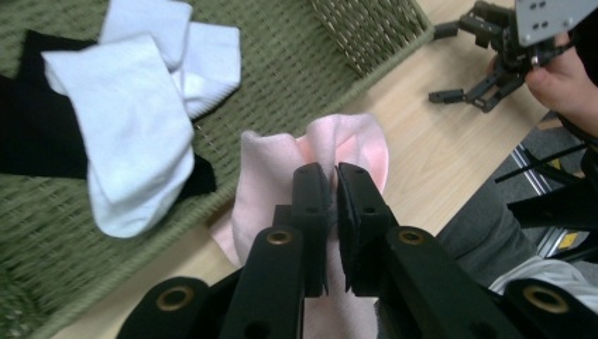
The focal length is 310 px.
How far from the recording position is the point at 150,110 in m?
0.258

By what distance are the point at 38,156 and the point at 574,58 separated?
0.540 meters

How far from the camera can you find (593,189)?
0.478m

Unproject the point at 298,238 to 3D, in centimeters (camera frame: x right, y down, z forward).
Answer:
(0.0, 1.6, 7.0)

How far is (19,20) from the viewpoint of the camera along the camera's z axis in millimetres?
258

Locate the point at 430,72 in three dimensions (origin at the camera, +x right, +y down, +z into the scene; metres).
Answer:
(0.173, -0.128, 0.401)

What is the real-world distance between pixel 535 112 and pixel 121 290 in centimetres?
57.7

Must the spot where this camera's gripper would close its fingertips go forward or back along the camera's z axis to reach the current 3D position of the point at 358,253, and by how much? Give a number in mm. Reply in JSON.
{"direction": "back", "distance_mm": 33}

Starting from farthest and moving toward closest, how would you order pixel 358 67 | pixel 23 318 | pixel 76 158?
pixel 358 67 → pixel 76 158 → pixel 23 318

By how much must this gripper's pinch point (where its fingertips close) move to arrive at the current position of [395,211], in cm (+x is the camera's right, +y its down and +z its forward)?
(10.4, 4.1, 24.7)

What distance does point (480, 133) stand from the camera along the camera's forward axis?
1.369 feet

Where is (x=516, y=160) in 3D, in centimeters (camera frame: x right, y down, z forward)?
(94.8, -4.1, 132.3)

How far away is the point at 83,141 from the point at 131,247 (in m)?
0.097

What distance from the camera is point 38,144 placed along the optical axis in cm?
24.4

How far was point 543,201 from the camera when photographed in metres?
0.567

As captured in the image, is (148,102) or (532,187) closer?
(148,102)

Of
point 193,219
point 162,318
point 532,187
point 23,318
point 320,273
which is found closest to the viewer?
point 162,318

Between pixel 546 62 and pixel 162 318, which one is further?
pixel 546 62

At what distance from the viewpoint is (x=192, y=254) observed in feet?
0.938

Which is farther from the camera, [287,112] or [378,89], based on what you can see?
[378,89]

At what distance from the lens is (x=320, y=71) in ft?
1.132

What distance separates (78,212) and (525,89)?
1.918 feet

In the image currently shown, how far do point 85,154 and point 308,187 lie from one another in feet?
0.790

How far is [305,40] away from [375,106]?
0.370 ft

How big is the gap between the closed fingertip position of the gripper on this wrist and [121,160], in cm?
19.6

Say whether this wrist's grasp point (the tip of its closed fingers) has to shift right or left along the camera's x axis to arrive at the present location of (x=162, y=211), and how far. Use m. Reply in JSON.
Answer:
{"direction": "left", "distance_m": 0.122}

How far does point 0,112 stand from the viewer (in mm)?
235
